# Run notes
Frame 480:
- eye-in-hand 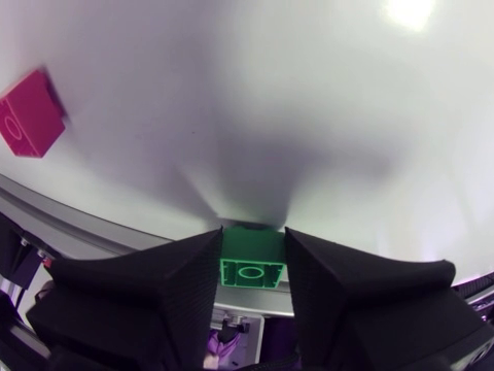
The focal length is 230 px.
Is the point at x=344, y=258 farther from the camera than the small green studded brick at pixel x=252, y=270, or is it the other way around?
the small green studded brick at pixel x=252, y=270
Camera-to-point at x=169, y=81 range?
65 mm
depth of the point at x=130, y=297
39 mm
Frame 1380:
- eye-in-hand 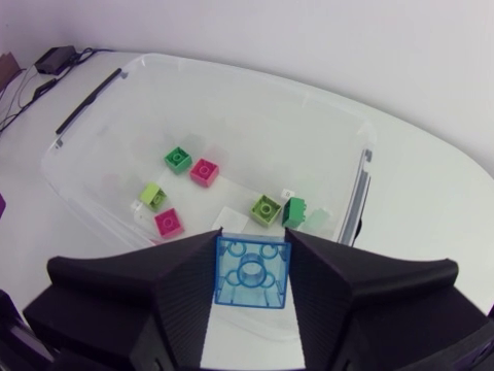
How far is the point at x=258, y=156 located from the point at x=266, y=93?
93 mm
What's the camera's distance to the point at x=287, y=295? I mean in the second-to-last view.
147 mm
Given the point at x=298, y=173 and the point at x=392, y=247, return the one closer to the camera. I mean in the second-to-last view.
the point at x=298, y=173
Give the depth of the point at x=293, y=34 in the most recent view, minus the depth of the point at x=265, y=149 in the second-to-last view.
299 mm
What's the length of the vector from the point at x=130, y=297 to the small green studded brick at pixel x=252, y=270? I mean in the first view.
91 mm
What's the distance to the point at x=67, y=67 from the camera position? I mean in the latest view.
579 mm
